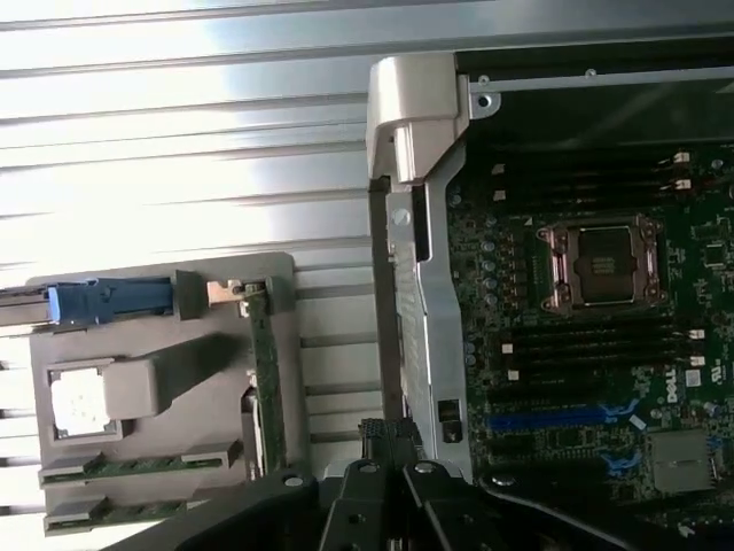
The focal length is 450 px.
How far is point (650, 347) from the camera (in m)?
0.357
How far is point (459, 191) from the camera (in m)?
0.355
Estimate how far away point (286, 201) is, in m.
0.373
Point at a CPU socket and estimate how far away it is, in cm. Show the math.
Pixel: (602, 257)
Opposite edges: (550, 268), (658, 261)
Size in the image = √((658 - 550)² + (268 - 261)²) = 108 px
True size ≈ 8.7 cm
Depth = focal length · true size / size in the image = 450 · 8.7 / 108 = 36.2 cm
